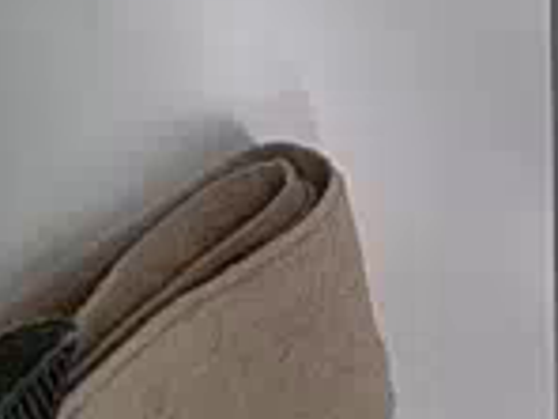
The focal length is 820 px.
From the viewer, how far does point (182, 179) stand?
346mm

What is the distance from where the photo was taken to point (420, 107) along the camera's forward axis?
0.451m

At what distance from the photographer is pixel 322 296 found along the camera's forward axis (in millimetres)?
368

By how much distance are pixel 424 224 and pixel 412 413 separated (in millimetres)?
144

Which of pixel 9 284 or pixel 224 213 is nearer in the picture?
pixel 9 284

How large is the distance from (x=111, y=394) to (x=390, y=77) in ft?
0.702

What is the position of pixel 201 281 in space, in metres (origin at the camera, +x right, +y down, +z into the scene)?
(-0.028, 0.026, 0.325)

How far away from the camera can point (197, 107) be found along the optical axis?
33.8cm

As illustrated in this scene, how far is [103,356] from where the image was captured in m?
0.293

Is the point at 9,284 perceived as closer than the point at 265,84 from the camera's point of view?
Yes

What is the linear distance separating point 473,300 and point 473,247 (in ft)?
0.149

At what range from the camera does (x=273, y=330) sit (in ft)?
1.148

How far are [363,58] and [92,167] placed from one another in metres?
0.153

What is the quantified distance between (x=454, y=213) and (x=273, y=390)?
20.3 cm

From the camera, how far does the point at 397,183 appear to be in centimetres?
45.9

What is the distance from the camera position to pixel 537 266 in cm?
63.2

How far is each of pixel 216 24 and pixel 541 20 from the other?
0.274 metres

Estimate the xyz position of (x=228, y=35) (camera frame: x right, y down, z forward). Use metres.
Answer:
(-0.020, -0.072, 0.336)

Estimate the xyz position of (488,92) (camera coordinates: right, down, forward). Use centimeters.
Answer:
(13.2, -7.3, 49.6)

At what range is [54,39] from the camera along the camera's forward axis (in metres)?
0.284
